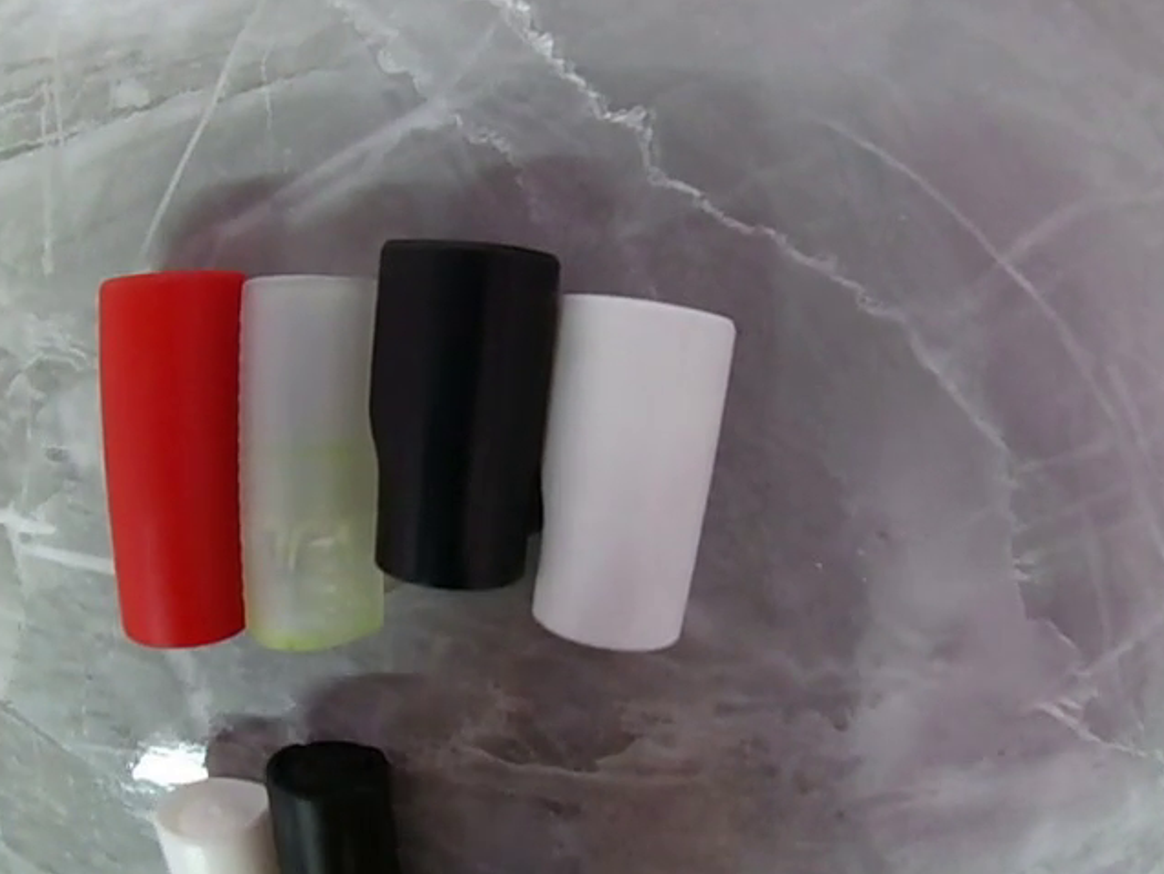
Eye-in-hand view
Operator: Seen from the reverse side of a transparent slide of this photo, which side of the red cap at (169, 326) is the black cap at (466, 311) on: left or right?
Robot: left
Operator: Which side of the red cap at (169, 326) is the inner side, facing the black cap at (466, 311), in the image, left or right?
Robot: right
